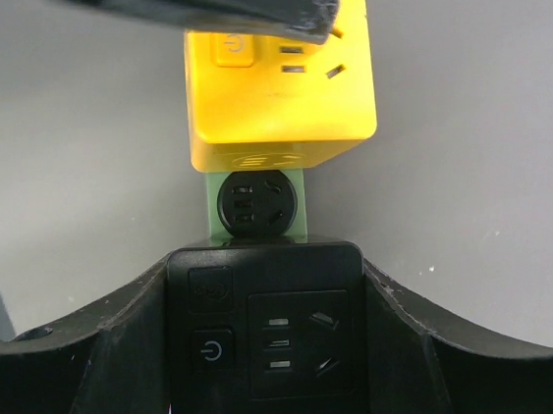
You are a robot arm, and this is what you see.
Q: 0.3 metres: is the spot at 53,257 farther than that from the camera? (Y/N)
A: N
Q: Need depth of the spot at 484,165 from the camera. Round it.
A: 0.22 metres
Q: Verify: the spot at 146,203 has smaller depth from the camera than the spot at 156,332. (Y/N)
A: N
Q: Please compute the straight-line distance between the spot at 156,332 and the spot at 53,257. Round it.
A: 0.13 metres
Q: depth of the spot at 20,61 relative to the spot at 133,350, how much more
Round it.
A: 0.12 metres
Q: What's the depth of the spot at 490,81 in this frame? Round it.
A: 0.23 metres
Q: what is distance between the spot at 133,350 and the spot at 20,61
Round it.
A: 0.19 metres
